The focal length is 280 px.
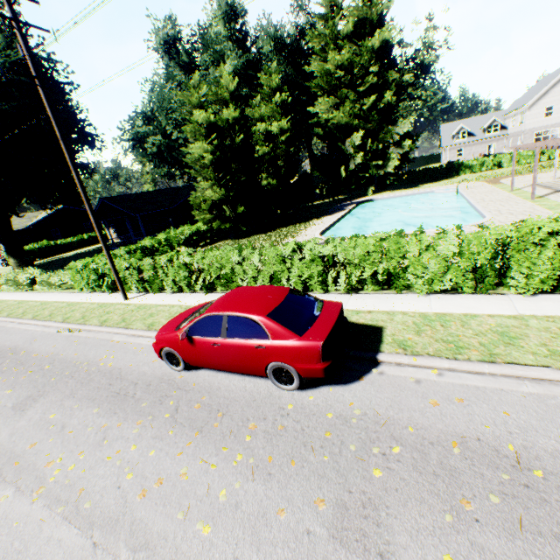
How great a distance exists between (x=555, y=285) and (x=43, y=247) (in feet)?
170

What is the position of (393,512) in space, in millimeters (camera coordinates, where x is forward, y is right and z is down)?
(3326, 1346, 2760)

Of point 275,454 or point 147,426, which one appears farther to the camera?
point 147,426

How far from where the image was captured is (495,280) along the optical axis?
7758 millimetres

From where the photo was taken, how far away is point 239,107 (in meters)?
24.4

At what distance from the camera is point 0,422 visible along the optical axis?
6355mm

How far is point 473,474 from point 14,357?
13.0 meters

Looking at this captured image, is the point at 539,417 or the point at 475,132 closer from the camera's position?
the point at 539,417

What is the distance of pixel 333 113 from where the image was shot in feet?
121

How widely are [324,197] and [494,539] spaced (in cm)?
5023

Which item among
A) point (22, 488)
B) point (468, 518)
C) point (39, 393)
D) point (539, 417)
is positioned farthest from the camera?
point (39, 393)

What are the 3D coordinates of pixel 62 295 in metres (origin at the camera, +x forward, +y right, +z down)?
(16.39, -12.73, 0.90)

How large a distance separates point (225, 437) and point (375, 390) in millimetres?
2811

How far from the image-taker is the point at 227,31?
3406 centimetres

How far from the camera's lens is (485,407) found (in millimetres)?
4430

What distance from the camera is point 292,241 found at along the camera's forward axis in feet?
31.8

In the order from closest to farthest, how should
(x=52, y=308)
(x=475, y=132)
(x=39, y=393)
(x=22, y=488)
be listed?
(x=22, y=488), (x=39, y=393), (x=52, y=308), (x=475, y=132)

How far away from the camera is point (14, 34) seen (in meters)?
20.9

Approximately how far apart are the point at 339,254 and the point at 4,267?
49809 mm

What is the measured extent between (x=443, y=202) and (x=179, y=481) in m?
32.3

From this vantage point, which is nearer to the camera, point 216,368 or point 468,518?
point 468,518

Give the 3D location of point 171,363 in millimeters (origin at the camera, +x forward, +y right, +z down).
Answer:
(7000, -2723, 2089)

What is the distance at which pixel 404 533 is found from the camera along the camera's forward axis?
10.2ft
